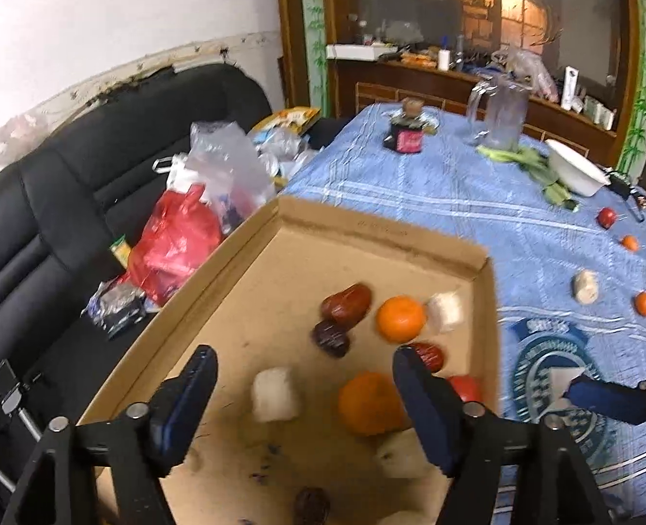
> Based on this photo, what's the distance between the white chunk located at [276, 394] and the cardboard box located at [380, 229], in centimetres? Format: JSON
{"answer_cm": 16.7}
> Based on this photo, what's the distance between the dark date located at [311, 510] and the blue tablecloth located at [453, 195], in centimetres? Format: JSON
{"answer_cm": 34.4}
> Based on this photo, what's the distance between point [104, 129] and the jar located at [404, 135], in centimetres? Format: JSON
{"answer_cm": 86.4}
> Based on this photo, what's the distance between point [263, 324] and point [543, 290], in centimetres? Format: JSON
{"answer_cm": 26.8}
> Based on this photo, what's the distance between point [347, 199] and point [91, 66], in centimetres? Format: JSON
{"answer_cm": 110.6}
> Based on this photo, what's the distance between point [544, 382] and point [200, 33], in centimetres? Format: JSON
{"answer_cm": 155.1}
